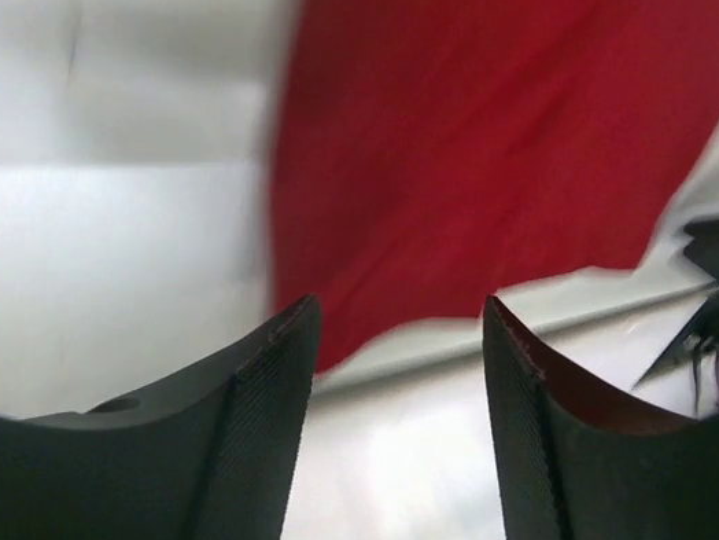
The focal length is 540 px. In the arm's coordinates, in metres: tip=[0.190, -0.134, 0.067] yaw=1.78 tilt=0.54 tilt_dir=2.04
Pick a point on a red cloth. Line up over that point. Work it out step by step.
Red cloth: pixel (516, 77)
Going straight down, the gripper lands at: (320, 192)
Error right in the image ~ 0.078 m
Error up in the image ~ 0.025 m
Image right, in the arm's axes = (cos(yaw), sin(yaw)) = (cos(1.78), sin(1.78)) = (-0.208, 0.978)
Image up, in the arm's axes = (-sin(yaw), cos(yaw)) = (-0.978, -0.208)
Move = error right * image right + error up * image up = 0.078 * (-0.208, 0.978) + 0.025 * (-0.978, -0.208) = (-0.041, 0.071) m
Goal = tip + move = (0.190, -0.134) + (-0.041, 0.071) = (0.149, -0.063) m
Length of the move = sqrt((-0.041)**2 + 0.071**2) = 0.082 m
Lined up before the move (within 0.02 m)? 0.082 >= 0.02, so no
